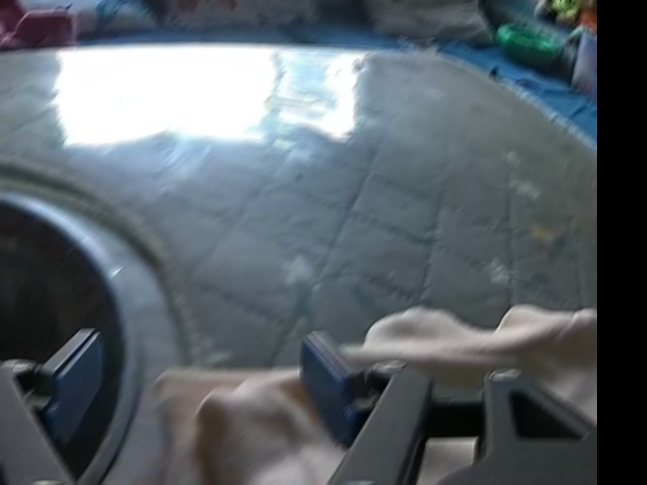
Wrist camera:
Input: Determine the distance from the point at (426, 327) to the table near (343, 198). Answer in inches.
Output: Approx. 5.6in
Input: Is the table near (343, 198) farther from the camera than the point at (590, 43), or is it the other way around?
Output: The point at (590, 43)
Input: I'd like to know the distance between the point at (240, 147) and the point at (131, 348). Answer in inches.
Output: Approx. 7.5in
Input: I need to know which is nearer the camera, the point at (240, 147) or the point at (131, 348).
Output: The point at (131, 348)
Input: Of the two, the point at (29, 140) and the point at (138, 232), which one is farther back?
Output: The point at (29, 140)
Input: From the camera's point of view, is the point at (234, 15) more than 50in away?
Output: Yes
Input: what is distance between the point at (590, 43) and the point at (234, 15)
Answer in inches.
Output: Approx. 55.0in
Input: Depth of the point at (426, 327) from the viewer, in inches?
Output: Approx. 9.0in
